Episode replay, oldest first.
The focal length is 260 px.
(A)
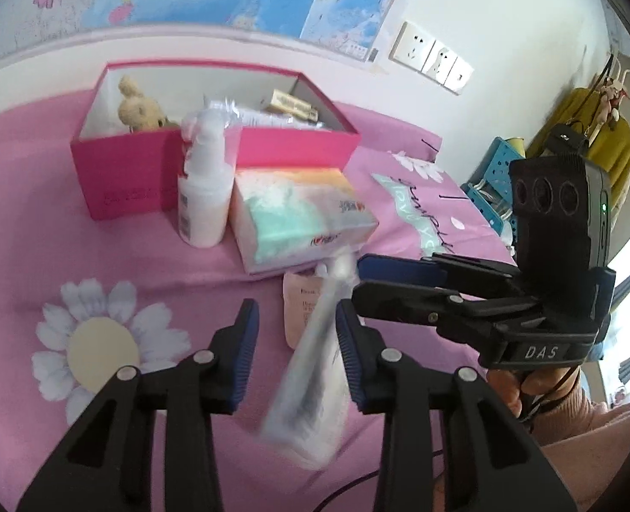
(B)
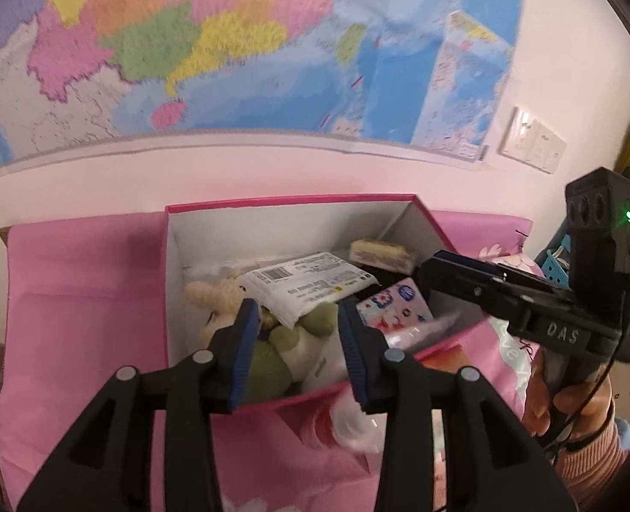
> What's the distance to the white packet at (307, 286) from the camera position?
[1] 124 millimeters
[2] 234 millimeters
[2] 234 millimeters
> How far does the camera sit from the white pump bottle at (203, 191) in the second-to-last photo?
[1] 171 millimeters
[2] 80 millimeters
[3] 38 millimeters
[1] 171 millimeters
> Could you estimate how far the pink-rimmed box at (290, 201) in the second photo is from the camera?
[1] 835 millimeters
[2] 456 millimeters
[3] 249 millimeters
[3] 249 millimeters
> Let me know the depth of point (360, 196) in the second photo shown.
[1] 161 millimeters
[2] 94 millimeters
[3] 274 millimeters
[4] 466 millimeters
[3] 274 millimeters
